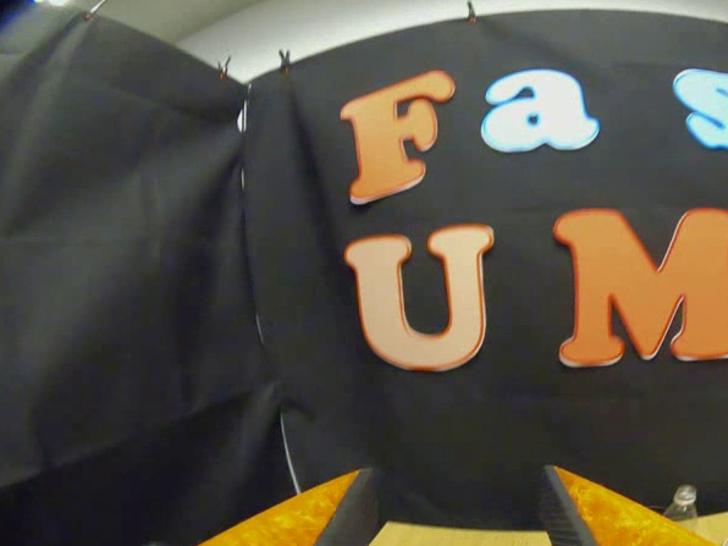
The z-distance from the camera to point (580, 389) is 58.8cm.
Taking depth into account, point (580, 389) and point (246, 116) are 120.1cm apart.
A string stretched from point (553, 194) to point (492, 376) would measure 40.7cm.
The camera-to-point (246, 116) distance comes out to 108.7cm.
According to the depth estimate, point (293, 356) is 98.1cm from the camera.
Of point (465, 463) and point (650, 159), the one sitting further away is point (465, 463).
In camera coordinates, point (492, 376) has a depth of 68.5cm.
